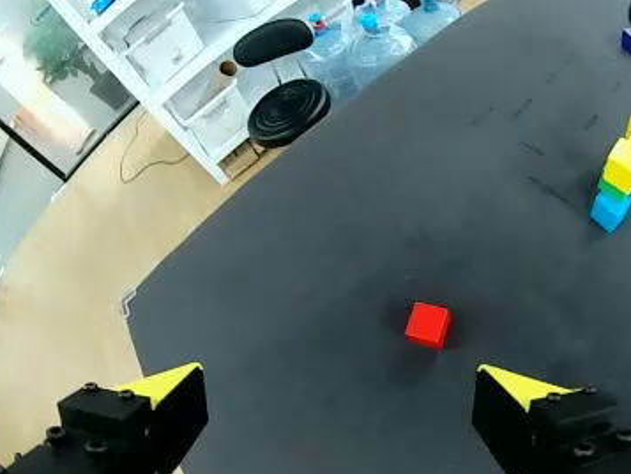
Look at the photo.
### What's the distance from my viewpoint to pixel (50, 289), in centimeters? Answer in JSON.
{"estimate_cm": 211.6}

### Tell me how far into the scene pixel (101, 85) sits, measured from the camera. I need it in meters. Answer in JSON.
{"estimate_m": 2.605}

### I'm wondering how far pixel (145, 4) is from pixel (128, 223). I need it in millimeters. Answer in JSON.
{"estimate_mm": 1226}

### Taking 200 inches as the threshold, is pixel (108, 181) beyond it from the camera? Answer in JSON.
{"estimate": false}

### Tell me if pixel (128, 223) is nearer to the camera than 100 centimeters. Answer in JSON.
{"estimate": false}

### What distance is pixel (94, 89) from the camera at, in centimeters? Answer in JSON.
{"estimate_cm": 258.6}

